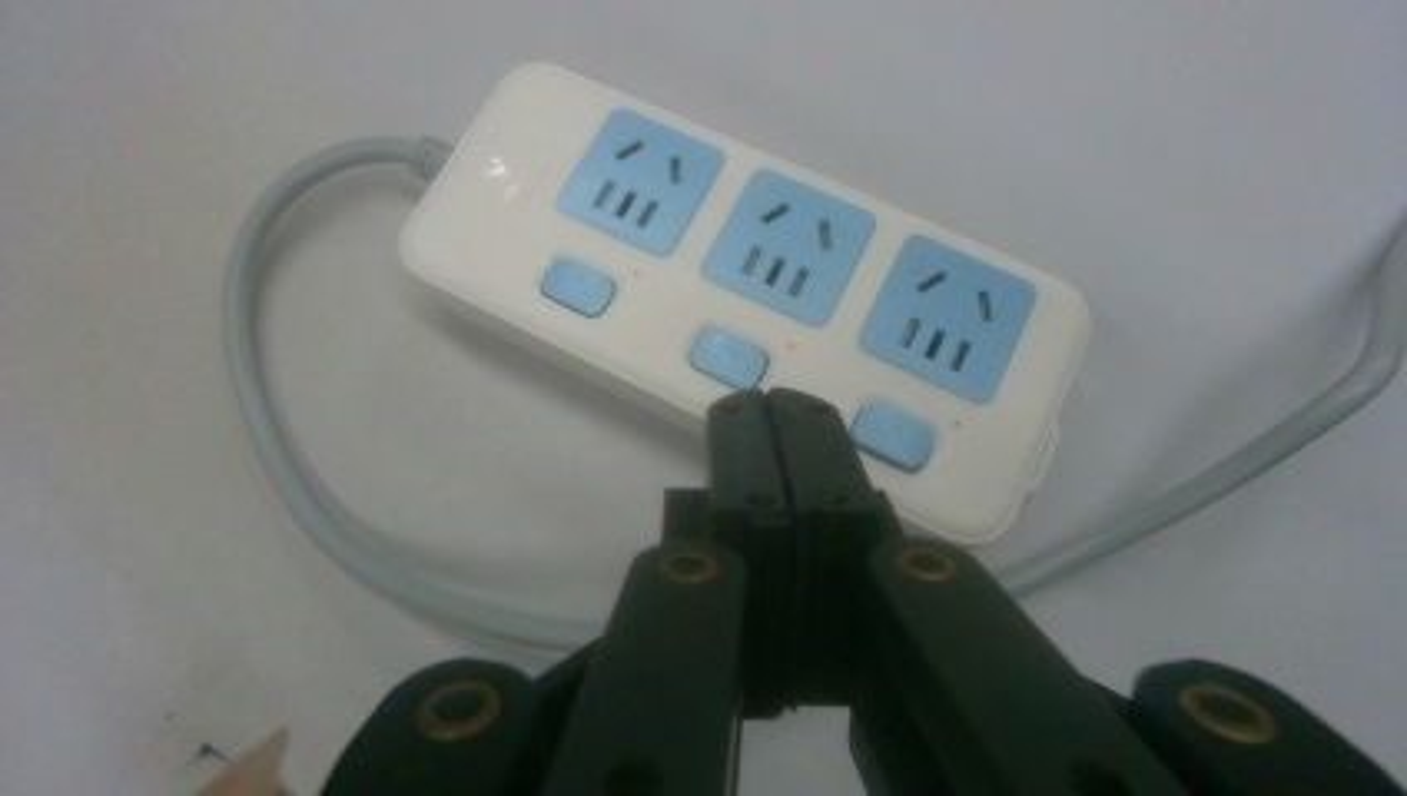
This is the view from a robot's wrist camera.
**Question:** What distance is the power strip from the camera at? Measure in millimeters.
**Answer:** 176

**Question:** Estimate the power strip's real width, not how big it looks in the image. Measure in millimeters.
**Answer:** 70

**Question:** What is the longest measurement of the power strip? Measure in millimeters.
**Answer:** 164

